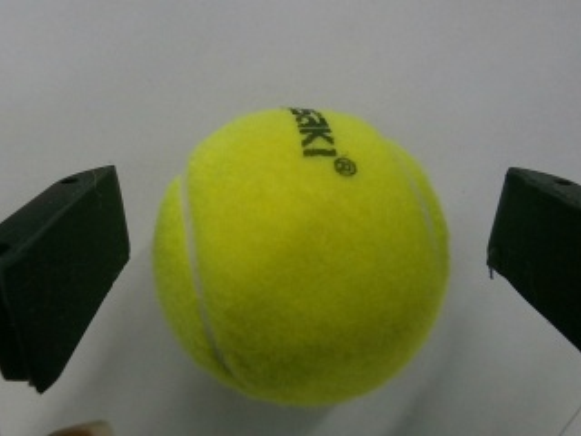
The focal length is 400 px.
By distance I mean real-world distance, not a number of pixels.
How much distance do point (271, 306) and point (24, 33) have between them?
13.2 centimetres

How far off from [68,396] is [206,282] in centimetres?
7.8

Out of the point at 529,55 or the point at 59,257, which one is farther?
the point at 529,55

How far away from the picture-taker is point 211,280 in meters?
0.07

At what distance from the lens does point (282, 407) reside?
0.383 feet

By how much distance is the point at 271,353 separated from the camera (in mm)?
67

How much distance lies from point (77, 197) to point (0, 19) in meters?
0.10

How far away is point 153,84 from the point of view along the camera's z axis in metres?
0.13

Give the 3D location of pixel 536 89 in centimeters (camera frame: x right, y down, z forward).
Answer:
(9.0, -4.7, 14.5)

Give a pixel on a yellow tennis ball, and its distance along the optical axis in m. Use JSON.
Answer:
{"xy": [302, 258], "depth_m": 0.064}

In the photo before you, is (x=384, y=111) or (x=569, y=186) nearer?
(x=569, y=186)

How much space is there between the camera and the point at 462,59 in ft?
0.47

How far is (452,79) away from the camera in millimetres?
142

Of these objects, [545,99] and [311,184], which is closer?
[311,184]

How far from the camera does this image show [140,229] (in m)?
0.12

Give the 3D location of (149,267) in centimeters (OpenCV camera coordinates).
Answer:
(-4.3, 1.5, 12.0)

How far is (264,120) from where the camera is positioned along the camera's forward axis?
7.5 centimetres

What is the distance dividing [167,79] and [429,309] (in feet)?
0.36
